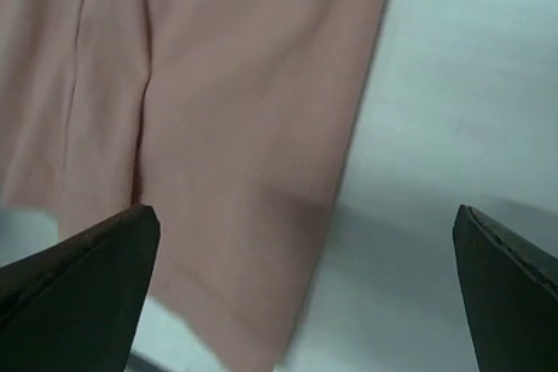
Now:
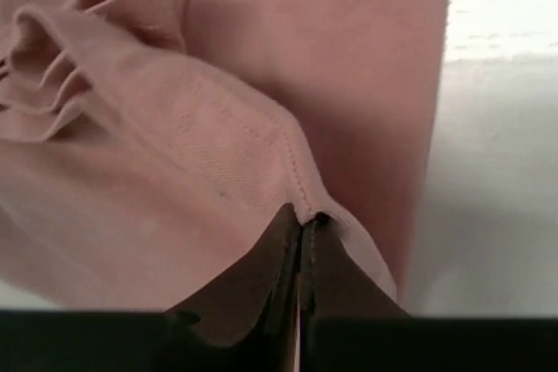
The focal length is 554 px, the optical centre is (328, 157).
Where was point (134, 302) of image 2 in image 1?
out of view
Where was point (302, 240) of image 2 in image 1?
on the gripper
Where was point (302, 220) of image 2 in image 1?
on the gripper
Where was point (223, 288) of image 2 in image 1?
on the gripper
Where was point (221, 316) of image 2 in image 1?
on the gripper
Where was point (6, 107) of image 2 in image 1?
out of view
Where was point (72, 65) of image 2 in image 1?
out of view
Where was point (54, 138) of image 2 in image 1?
out of view
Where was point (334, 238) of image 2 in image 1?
on the gripper
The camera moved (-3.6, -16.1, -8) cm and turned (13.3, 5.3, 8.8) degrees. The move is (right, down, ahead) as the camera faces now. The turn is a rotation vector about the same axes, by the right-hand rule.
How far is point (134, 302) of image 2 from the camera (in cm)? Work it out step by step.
Same point in image 1: out of view, so can't triangulate
Depth: about 26.2 cm
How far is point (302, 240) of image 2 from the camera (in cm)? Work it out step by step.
Same point in image 1: it moves with the camera, so can't triangulate
Depth: about 11.5 cm
